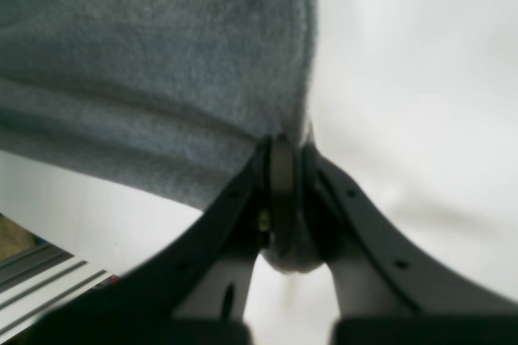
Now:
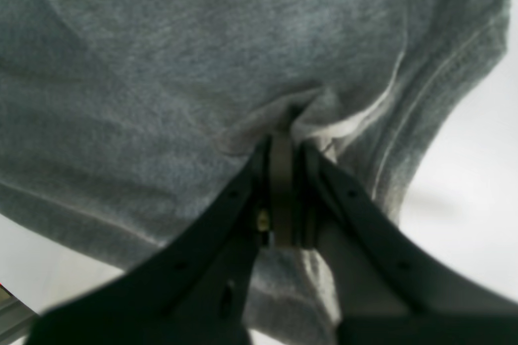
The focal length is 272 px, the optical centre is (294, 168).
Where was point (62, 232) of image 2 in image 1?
[39, 142]
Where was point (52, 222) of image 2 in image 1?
[31, 135]
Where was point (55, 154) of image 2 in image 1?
[21, 73]
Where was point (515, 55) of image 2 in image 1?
out of view
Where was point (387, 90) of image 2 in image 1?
out of view
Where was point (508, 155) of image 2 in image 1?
out of view
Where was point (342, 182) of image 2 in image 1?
on the gripper
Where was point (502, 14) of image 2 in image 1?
out of view
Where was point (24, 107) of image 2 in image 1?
out of view
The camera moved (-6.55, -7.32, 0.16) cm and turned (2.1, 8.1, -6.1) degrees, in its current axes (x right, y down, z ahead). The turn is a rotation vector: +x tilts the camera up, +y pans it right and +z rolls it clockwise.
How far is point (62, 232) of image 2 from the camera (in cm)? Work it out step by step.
In image 1: (39, 142)
Lens distortion: small
Corrected for the turn = (39, 142) rotated by (-2.1, -8.1, 6.1) degrees = (-38, 115)
Shift in y = 115 − 232 = -117 px
Pixels from centre = 115 − 168 = -53 px
Depth = (focal length × move down − pixels from centre × move ahead) ÷ shift = (272 × (-7.32) − (-53) × 0.16) ÷ (-117) = (-1991.04 − (-8.48)) ÷ (-117) = -1982.56 ÷ (-117) = 16.9 cm
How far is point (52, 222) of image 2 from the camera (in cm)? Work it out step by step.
In image 1: (31, 135)
Lens distortion: small
Corrected for the turn = (31, 135) rotated by (-2.1, -8.1, 6.1) degrees = (-48, 106)
Shift in y = 106 − 222 = -116 px
Pixels from centre = 106 − 168 = -62 px
Depth = (focal length × move down − pixels from centre × move ahead) ÷ shift = (272 × (-7.32) − (-62) × 0.16) ÷ (-116) = (-1991.04 − (-9.92)) ÷ (-116) = -1981.12 ÷ (-116) = 17.1 cm
